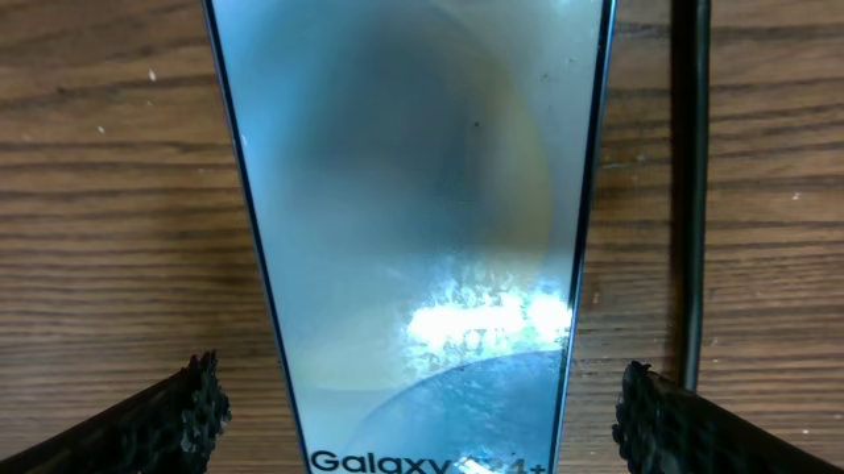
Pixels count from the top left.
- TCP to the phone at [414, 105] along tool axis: 0.7 inches.
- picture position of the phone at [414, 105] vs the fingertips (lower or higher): Higher.
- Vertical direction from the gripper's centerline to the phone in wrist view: Up.
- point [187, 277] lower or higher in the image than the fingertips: Higher.
